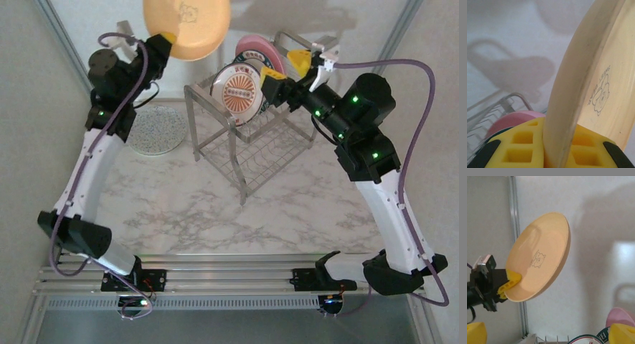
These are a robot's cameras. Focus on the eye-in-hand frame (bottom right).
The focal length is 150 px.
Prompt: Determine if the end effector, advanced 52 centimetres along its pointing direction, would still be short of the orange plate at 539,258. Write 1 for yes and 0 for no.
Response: 0

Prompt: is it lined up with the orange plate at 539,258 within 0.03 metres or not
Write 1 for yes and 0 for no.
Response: 0

